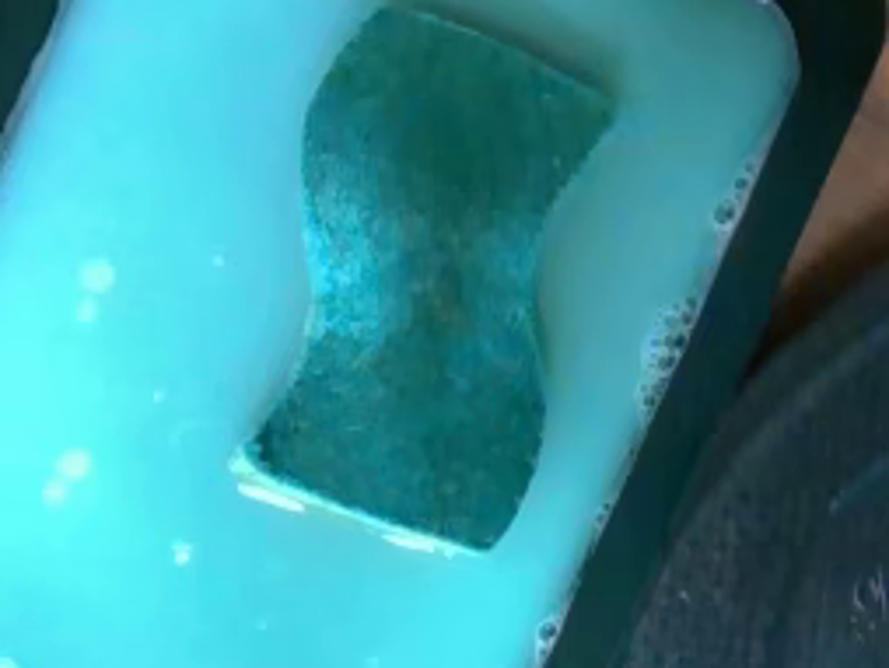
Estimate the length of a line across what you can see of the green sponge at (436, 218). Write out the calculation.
Real span ≈ 11.4 cm
Endpoints: (373, 514), (476, 31)
Apparent span = sqrt((476 - 373)^2 + (514 - 31)^2) = 494 px
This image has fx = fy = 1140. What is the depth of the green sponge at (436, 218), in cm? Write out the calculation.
Depth = focal length * real span / apparent span = 1140 * 11.4 / 494 = 26.3 cm
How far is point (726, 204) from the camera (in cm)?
29.5
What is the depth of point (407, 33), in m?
0.26
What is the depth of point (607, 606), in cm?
29.9
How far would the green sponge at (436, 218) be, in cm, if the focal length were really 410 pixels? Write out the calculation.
Depth = focal length * real span / apparent span = 410 * 11.4 / 494 = 9.5 cm
